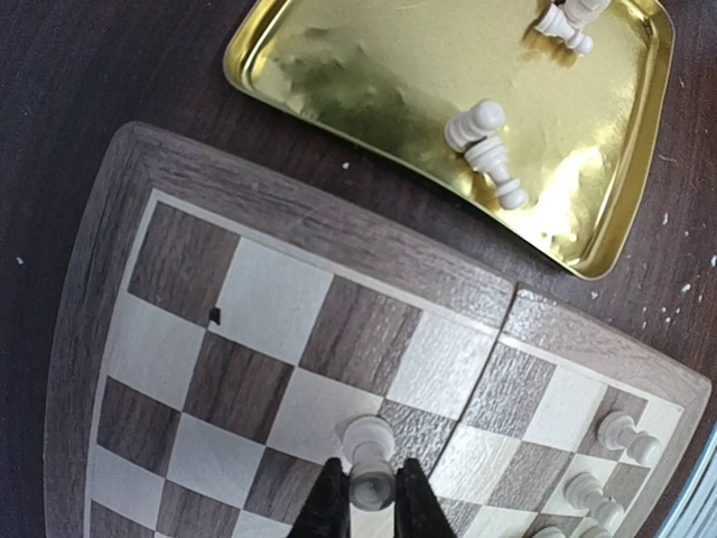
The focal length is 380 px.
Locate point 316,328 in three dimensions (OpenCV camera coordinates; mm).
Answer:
(-16, 15, 112)

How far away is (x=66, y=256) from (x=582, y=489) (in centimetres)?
23.9

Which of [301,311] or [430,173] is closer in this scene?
[301,311]

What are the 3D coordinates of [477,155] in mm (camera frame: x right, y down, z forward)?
(39, -45, 127)

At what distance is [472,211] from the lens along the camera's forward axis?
141 millimetres

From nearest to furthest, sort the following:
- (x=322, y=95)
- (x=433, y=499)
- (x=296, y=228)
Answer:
(x=433, y=499) < (x=296, y=228) < (x=322, y=95)

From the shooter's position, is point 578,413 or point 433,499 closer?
point 433,499

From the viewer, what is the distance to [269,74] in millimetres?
128

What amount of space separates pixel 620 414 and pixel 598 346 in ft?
0.11

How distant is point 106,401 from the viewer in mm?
105

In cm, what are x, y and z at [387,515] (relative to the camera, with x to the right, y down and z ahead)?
(0.7, 8.6, 12.0)

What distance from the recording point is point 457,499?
0.12 metres

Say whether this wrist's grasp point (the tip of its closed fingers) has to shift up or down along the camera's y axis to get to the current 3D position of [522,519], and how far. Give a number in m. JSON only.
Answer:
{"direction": "down", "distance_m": 0.047}

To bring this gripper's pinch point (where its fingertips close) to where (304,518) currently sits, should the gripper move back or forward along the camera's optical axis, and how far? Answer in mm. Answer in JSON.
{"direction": "back", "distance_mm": 28}

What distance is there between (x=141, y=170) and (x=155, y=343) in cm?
5.5

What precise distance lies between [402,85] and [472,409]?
122 millimetres

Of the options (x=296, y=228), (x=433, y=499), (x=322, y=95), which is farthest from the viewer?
(x=322, y=95)

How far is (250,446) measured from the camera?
0.11 metres

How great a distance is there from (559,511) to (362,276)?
13.4 cm

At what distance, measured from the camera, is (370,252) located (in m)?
0.11

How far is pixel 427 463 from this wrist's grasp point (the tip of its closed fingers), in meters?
0.04

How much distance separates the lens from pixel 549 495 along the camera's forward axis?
0.13 meters

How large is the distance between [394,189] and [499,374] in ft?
0.25

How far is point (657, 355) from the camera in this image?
0.13 metres

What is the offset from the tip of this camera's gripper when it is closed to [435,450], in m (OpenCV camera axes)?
(0.022, 0.005, 0.027)

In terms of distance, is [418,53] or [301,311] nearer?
[301,311]

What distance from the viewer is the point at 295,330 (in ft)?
0.36
